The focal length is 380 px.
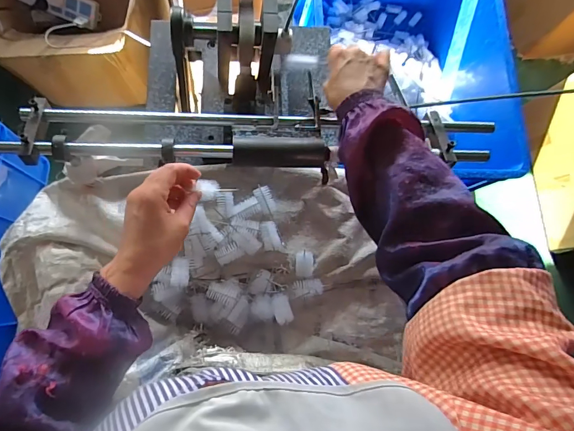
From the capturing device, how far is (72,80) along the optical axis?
1.015 meters

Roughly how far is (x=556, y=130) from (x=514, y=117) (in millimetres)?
609

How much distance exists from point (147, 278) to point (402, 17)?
1.031 metres

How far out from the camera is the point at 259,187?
577 millimetres

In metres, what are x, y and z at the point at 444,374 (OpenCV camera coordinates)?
(0.120, 0.124, 0.319)

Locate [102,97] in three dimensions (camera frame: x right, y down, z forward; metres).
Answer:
(-0.557, -0.354, 1.080)

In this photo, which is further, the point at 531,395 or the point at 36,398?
the point at 36,398

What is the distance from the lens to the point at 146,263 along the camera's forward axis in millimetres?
357

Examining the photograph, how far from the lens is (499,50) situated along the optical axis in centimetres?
83.5

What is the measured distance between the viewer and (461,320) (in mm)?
305

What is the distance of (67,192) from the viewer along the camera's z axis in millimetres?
552

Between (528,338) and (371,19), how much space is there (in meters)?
0.978

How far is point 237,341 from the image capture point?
0.575m

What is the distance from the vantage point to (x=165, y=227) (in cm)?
36.6

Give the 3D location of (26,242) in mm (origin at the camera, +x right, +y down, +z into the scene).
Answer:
(-403, 41, 545)

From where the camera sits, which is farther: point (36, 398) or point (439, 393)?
point (36, 398)

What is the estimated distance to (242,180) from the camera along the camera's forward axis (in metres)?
0.579

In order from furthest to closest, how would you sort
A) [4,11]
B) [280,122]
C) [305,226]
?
[4,11] → [305,226] → [280,122]

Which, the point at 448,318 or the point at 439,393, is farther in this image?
the point at 448,318

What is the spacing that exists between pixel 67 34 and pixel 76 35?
0.030 meters

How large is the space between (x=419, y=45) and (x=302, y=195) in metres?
0.689

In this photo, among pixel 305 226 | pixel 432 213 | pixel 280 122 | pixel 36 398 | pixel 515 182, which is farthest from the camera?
pixel 515 182

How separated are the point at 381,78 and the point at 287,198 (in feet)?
0.740
